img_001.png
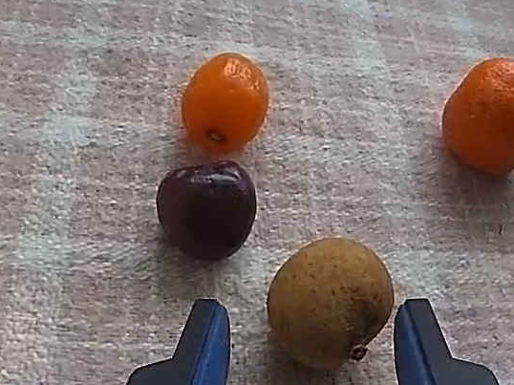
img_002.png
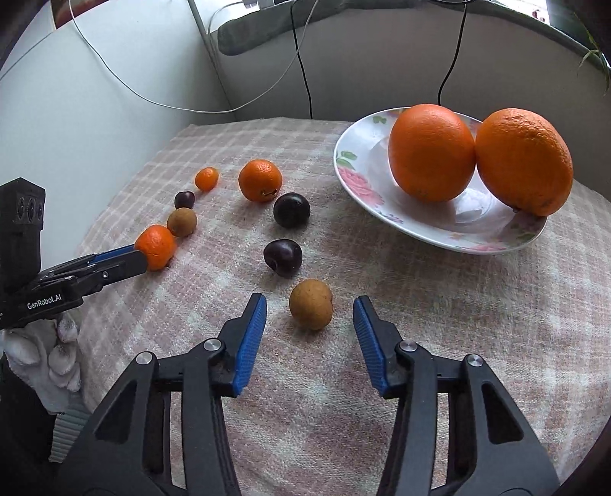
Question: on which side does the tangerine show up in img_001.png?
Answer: Right.

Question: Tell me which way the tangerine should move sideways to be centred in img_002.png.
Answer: Right.

